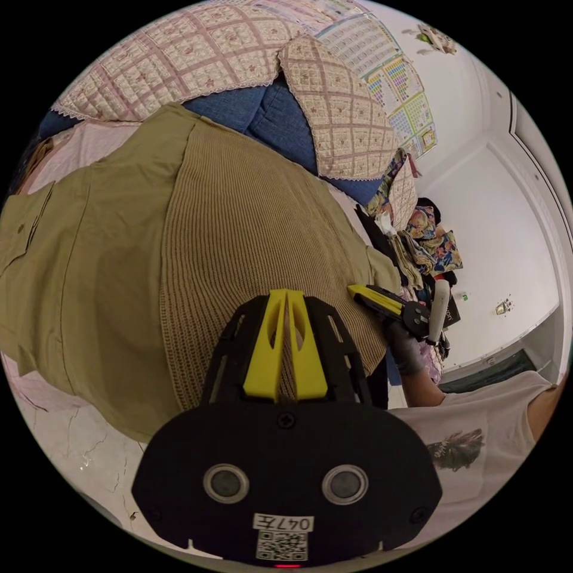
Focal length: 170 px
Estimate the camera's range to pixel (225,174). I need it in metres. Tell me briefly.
The camera sees pixel (225,174) at a depth of 0.64 m.
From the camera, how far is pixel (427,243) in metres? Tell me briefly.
Pixel (427,243) has a depth from the camera of 3.58 m.
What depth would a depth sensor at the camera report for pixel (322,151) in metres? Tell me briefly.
Pixel (322,151) is at a depth of 1.26 m.
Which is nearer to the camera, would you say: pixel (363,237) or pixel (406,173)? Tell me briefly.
Depth-wise, of pixel (363,237) and pixel (406,173), the nearer is pixel (363,237).
